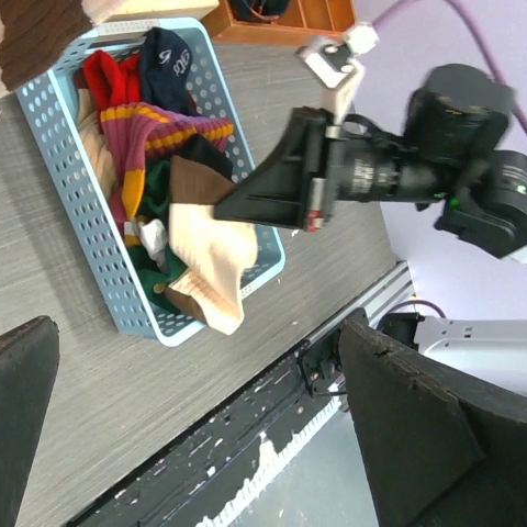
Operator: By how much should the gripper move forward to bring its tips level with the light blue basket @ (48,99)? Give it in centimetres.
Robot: 29.0 centimeters forward.
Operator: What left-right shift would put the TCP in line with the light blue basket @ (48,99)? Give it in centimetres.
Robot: About 13.2 centimeters to the left.
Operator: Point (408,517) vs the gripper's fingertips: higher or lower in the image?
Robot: In the image, point (408,517) appears lower than the gripper's fingertips.
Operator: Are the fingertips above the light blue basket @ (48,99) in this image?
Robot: No.
